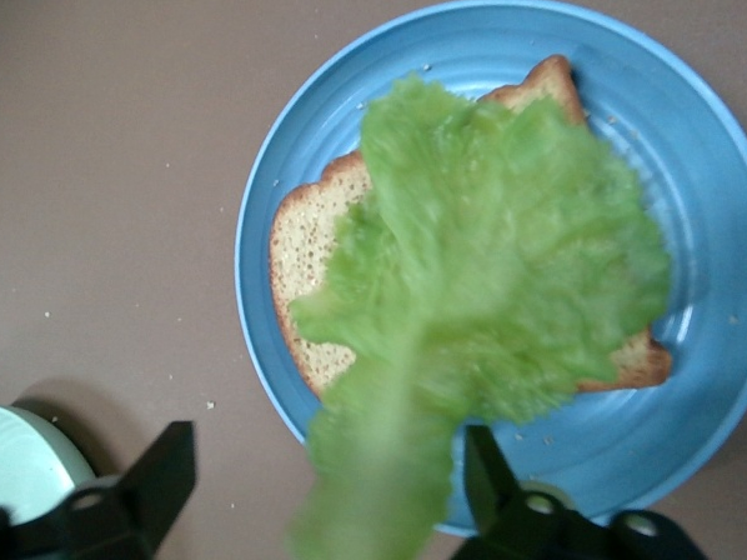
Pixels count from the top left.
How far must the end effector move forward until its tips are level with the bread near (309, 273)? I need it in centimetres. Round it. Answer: 5 cm
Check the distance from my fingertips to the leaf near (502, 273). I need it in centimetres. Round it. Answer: 8 cm
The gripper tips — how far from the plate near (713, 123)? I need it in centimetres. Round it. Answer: 16 cm
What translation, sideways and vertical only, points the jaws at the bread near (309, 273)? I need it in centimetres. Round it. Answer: 1 cm left, 5 cm up
